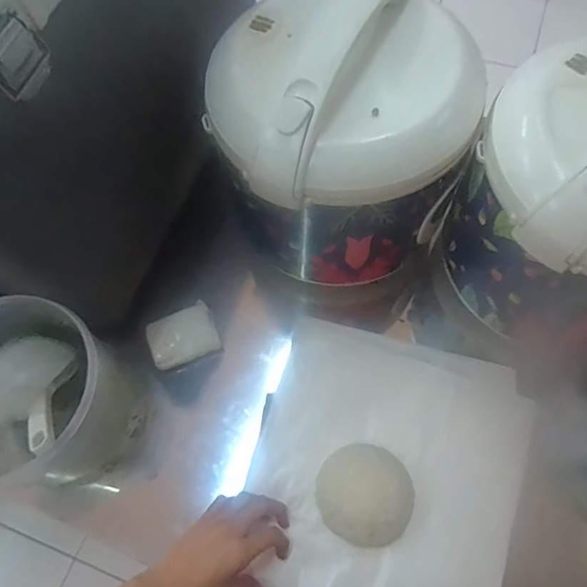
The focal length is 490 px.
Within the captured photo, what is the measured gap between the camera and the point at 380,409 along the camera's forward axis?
514 mm

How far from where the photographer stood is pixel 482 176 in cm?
42.4

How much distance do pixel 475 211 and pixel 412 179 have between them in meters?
0.08

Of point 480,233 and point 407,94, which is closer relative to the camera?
point 407,94

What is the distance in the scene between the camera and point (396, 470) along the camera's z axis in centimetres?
49.6

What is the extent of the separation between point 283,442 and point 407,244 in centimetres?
24.3

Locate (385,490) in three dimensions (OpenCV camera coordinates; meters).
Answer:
(0.092, 0.195, 0.486)

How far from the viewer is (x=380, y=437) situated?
507mm

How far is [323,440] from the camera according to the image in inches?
19.97

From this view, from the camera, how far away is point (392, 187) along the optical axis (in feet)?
1.33

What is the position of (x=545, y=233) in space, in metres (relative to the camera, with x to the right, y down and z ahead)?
(0.190, -0.045, 0.370)

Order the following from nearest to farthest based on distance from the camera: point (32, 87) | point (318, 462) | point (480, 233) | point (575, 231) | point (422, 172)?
point (32, 87)
point (575, 231)
point (422, 172)
point (480, 233)
point (318, 462)

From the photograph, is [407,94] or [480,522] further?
[480,522]

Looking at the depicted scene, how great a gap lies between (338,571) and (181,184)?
1.516 feet

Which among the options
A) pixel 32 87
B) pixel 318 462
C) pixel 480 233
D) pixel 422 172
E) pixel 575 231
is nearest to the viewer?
pixel 32 87

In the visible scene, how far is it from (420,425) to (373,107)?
317mm

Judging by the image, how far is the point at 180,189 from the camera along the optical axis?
2.005 ft

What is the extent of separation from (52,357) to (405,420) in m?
0.36

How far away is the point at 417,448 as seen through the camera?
50.5 cm

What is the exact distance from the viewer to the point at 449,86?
410 mm

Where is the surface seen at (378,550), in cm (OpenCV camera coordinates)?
(8.1, 24.5, 46.7)

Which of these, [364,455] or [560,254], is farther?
[364,455]

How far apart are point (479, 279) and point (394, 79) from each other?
8.36 inches
